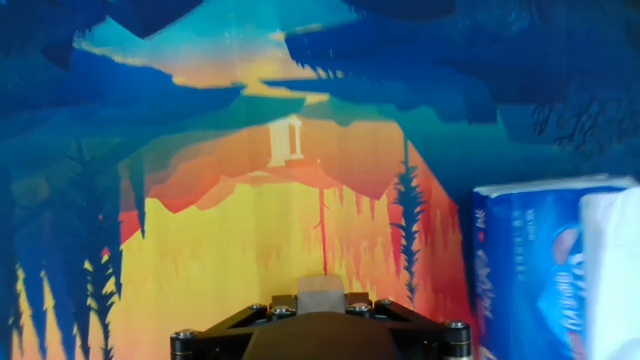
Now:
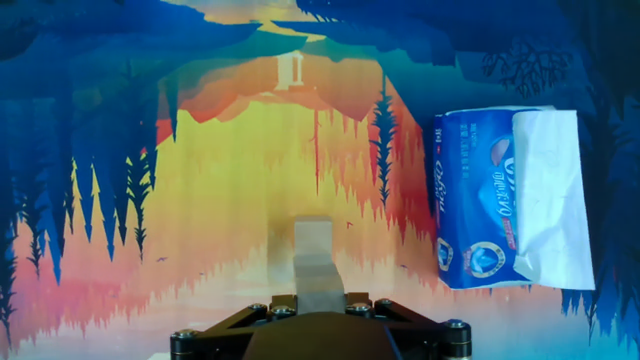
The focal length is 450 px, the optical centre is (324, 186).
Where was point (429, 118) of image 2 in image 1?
[466, 192]
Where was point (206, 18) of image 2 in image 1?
[175, 81]
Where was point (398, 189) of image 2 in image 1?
[429, 283]
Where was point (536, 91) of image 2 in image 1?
[601, 150]
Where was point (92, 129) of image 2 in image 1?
[39, 228]
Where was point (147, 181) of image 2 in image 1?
[112, 289]
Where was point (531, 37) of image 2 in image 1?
[593, 82]
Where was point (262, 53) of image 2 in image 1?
[249, 122]
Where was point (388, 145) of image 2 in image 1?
[414, 228]
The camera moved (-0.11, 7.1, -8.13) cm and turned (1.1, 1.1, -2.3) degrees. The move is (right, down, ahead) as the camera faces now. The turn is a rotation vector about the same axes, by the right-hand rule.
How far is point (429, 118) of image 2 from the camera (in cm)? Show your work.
Match in image 1: (466, 192)
Lens distortion: small
Corrected for the turn = (466, 192) rotated by (-1.1, -1.1, 2.3) degrees = (456, 206)
Parallax in y = 206 - 118 = 88 px
Pixels from centre = 206 - 186 = 20 px
Depth = (focal length * move down - pixels from centre * move ahead) / parallax = (450 * 7.1 - 20 * (-8.13)) / 88 = (3195 - (-162.6)) / 88 = 3357.6 / 88 = 38.2 cm
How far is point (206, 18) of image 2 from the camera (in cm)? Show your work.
Match in image 1: (175, 81)
Lens distortion: small
Corrected for the turn = (175, 81) rotated by (-1.1, -1.1, 2.3) degrees = (170, 83)
Parallax in y = 83 - 18 = 65 px
Pixels from centre = 83 - 186 = -103 px
Depth = (focal length * move down - pixels from centre * move ahead) / parallax = (450 * 7.1 - (-103) * (-8.13)) / 65 = (3195 - 837.39) / 65 = 2357.61 / 65 = 36.3 cm
